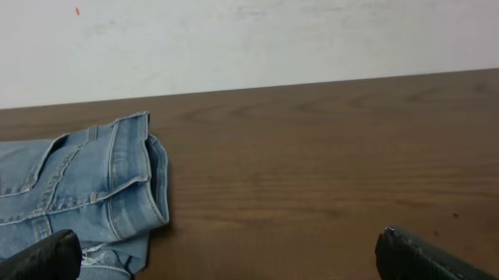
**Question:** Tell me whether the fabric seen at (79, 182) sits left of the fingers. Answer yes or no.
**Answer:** Yes

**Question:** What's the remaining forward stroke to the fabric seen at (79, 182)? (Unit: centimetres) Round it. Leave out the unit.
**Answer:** 16

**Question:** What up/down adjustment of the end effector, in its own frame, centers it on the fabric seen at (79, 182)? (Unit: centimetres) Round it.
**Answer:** down: 9

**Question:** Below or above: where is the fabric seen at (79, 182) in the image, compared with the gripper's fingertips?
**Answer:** Above

